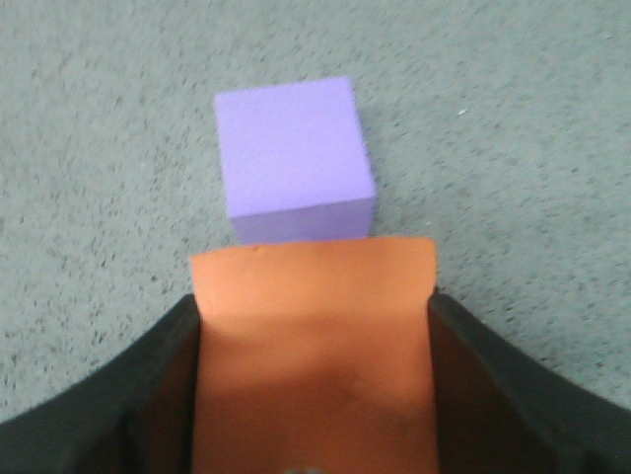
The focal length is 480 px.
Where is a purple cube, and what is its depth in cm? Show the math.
Position in the image: (299, 183)
Edge pixels: (223, 173), (365, 155)
Size in the image = √((365 - 223)² + (173 - 155)²) = 143 px
Actual size ≈ 5.9 cm
Distance from the camera = focal length · actual size / size in the image = 480 · 5.9 / 143 = 19.8 cm
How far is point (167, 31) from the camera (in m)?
0.306
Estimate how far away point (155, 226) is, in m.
0.256
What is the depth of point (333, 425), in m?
0.103
